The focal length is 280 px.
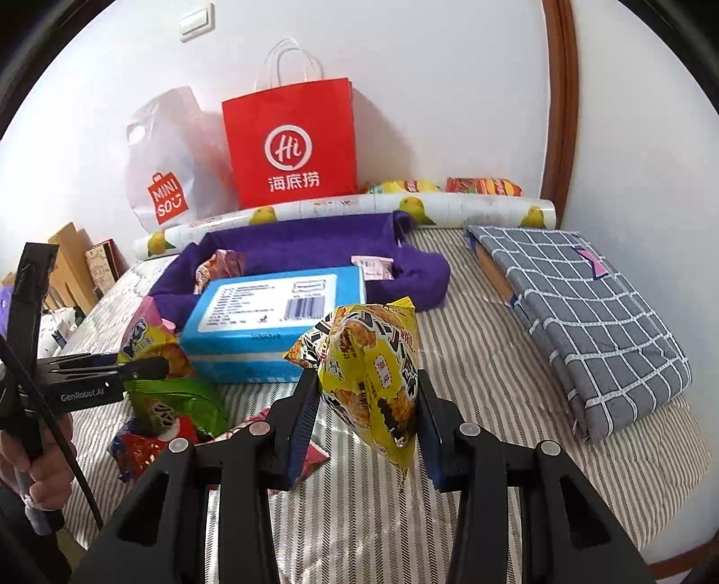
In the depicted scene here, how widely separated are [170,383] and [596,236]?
2.365 feet

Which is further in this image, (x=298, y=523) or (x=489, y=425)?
(x=489, y=425)

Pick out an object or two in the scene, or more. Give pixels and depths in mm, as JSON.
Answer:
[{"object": "striped bed", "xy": [472, 360], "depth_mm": 233}, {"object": "yellow snack packet", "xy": [373, 373], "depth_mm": 90}]

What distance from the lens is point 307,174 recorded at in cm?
44.3

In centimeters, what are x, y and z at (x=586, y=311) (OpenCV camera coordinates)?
(24.4, 0.5, 23.4)

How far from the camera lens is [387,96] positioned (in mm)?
440

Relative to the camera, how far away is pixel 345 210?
43.0 centimetres

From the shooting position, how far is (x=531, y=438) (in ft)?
0.538

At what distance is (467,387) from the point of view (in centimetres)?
21.0

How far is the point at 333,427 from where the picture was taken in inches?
7.39

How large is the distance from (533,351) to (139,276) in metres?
0.645

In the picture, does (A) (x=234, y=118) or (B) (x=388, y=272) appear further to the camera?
(A) (x=234, y=118)

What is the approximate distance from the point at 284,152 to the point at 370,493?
19.30 inches

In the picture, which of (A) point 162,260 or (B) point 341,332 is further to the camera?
(A) point 162,260

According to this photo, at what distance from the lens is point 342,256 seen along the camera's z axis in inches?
15.14

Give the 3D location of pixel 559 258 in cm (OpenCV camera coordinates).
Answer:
(27.7, -6.8, 32.1)

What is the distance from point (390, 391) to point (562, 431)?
0.581 feet

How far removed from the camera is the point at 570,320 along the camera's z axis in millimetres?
220
